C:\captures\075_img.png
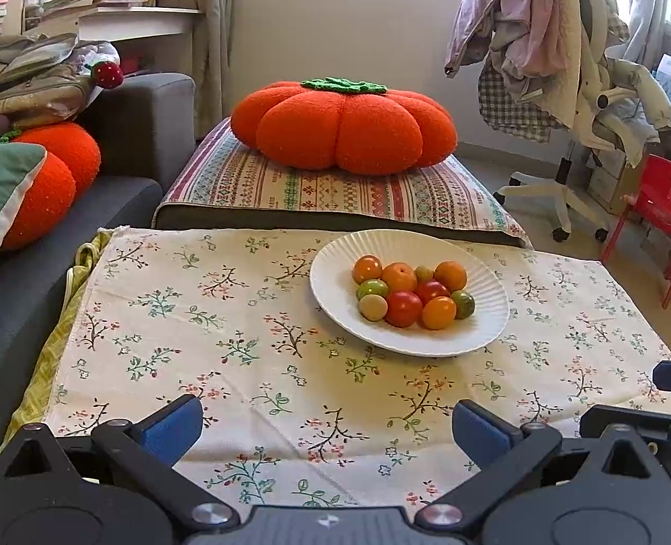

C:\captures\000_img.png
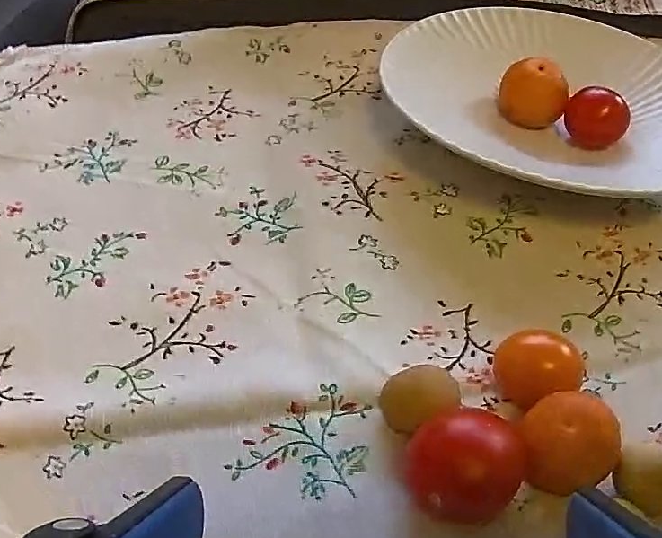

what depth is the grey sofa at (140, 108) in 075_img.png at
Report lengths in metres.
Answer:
About 0.549 m from the camera.
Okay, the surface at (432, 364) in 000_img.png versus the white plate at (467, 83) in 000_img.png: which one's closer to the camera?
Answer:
It's the surface at (432, 364) in 000_img.png.
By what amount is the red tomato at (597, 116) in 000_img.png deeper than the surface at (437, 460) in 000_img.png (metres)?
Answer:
The red tomato at (597, 116) in 000_img.png is 0.148 m farther back.
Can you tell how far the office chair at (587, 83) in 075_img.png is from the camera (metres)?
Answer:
It's roughly 1.003 m from the lens.
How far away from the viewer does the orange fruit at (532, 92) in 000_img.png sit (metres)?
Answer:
0.363 m, roughly.
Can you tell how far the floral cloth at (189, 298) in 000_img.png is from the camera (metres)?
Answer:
The depth is 0.288 m.
